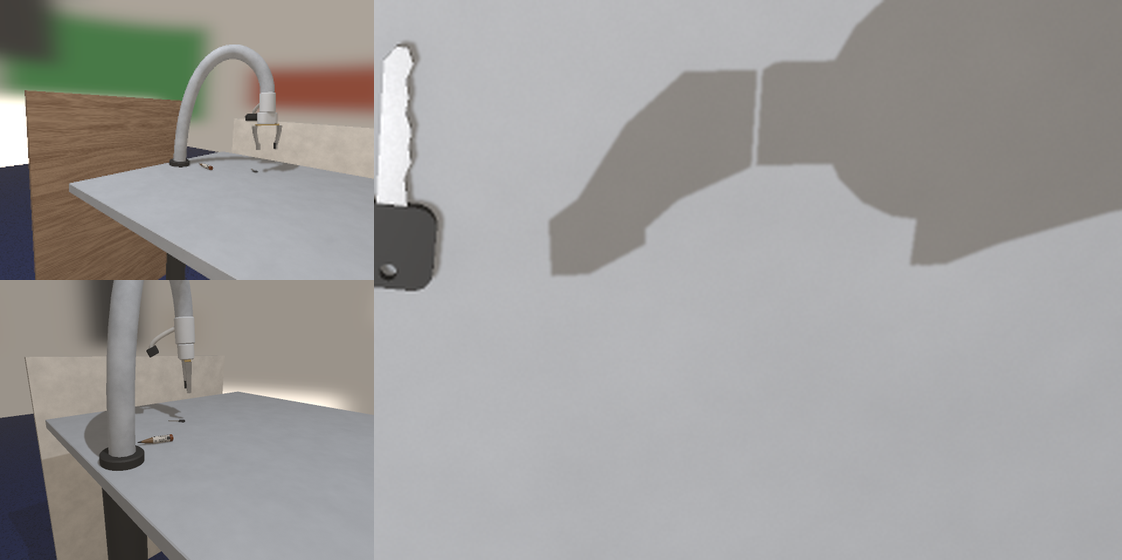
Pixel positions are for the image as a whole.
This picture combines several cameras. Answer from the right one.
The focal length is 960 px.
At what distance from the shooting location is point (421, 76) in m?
0.19

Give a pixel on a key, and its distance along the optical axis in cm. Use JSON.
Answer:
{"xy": [390, 211], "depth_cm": 20.0}

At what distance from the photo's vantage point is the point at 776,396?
0.25 meters

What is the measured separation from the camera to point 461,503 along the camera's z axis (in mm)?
238

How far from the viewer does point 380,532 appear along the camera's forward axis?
0.24 metres

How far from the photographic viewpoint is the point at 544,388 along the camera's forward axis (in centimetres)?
23.0

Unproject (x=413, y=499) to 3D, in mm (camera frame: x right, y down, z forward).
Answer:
(-86, 57, 235)

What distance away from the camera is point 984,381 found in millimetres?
257

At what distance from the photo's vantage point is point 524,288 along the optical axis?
0.22m

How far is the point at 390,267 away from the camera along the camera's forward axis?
208 millimetres

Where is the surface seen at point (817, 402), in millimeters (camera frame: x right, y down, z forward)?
(17, 32, 249)
